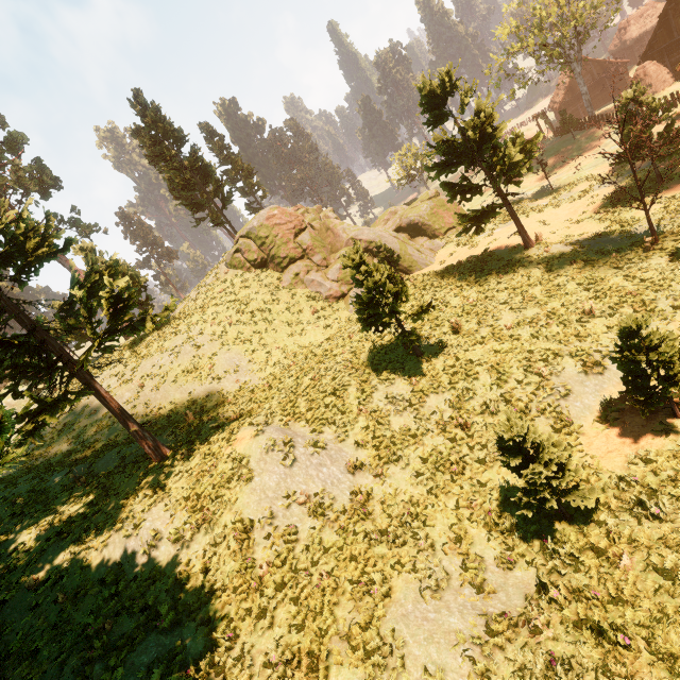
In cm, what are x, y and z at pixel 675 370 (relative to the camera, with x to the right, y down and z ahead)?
(845, 76, 857)

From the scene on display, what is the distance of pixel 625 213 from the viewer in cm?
2088

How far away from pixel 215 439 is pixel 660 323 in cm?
1881

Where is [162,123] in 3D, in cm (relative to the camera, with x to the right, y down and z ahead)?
(-1671, -2030, 3192)

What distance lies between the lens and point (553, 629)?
6609 millimetres

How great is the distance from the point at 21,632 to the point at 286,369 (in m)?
15.7

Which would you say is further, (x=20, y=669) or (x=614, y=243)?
(x=614, y=243)

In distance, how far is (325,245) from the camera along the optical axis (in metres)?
29.6

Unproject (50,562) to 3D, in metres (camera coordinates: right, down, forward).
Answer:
(-10.60, 8.15, 12.45)

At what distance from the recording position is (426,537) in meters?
9.33

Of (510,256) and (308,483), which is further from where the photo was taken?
(510,256)

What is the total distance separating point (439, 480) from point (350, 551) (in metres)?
3.66

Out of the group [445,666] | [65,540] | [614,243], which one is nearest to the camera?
[445,666]

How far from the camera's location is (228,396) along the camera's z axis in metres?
21.6

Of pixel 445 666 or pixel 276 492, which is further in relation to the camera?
pixel 276 492

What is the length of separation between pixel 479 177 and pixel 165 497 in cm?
6059

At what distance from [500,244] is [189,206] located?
29.5 metres

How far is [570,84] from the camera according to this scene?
51719 mm

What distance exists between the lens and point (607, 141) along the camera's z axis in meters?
34.1

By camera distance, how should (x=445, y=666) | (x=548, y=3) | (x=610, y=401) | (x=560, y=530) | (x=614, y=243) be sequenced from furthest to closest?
(x=548, y=3) > (x=614, y=243) > (x=610, y=401) > (x=560, y=530) > (x=445, y=666)

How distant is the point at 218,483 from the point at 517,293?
657 inches

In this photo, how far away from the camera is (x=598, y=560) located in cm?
755

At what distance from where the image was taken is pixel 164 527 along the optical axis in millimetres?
12133
